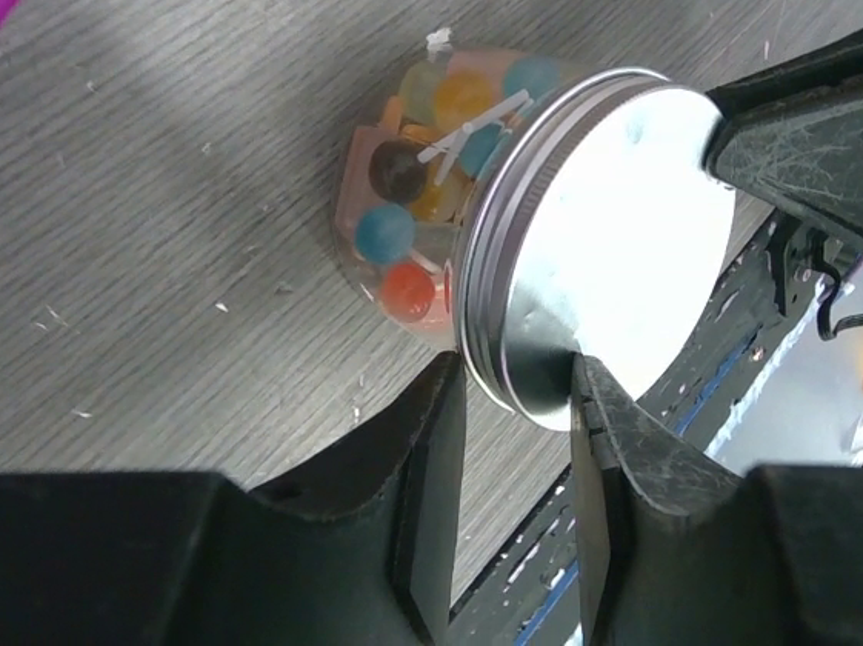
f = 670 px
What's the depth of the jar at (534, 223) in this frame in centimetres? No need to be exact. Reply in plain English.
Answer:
From the viewpoint of this photo, the jar at (534, 223) is 12cm away.
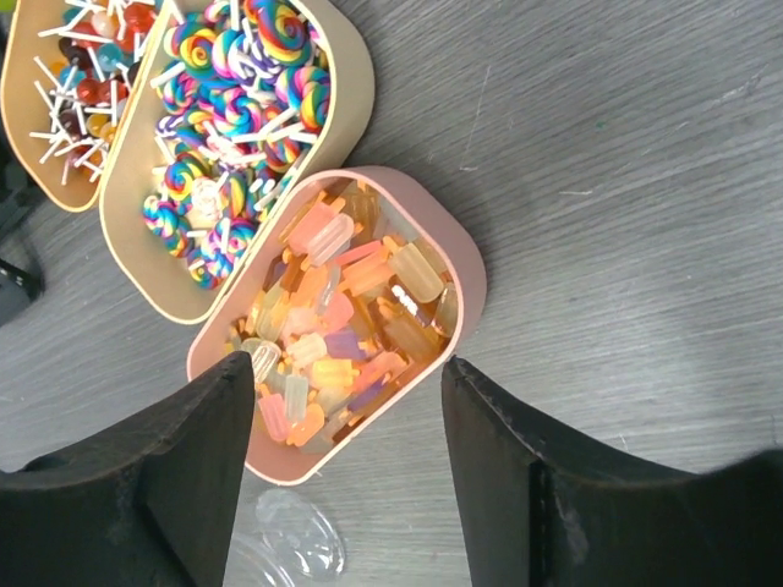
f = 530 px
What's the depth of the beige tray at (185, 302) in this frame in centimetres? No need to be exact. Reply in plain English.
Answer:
From the viewpoint of this photo, the beige tray at (185, 302) is 32cm away.
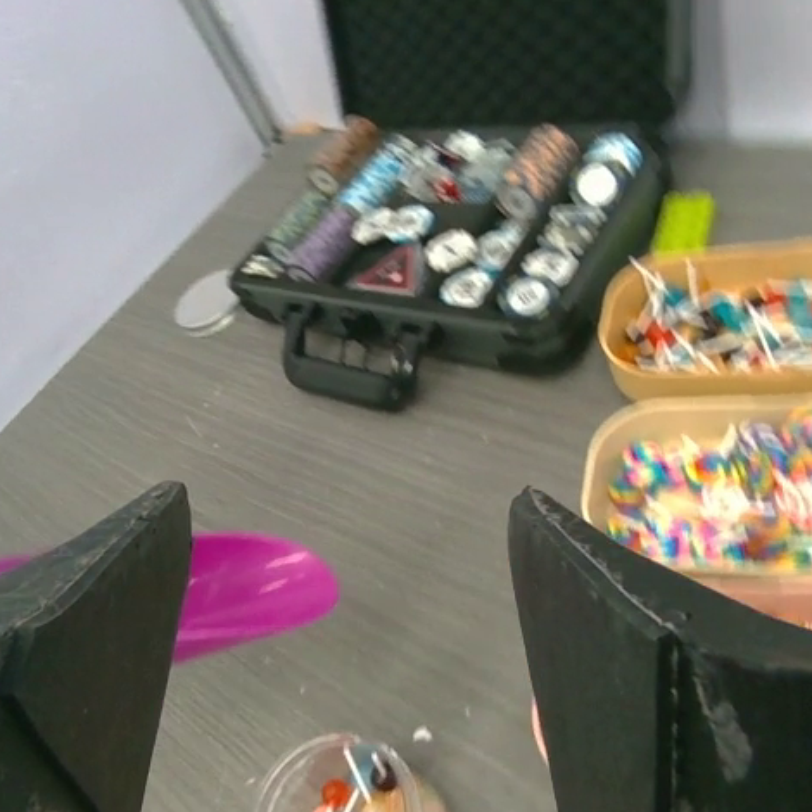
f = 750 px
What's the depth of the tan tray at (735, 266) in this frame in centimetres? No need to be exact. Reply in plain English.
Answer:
From the viewpoint of this photo, the tan tray at (735, 266) is 47cm away.
